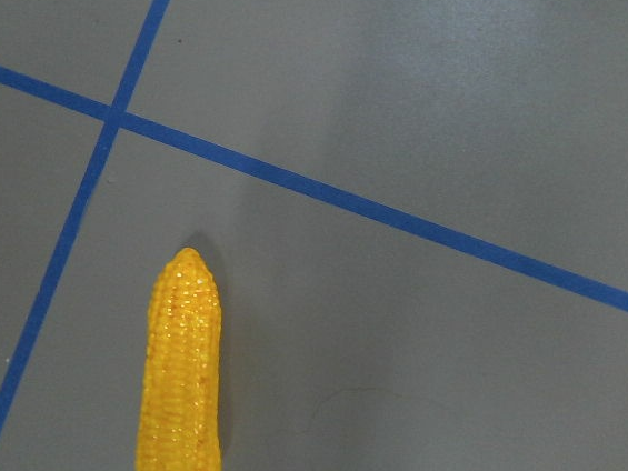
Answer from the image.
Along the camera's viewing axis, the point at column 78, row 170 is 0.305 m out.
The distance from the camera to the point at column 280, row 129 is 0.296 m.
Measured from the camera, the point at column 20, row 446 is 0.299 m away.
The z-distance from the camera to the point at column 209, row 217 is 0.297 m.
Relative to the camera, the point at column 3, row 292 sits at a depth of 0.305 m.
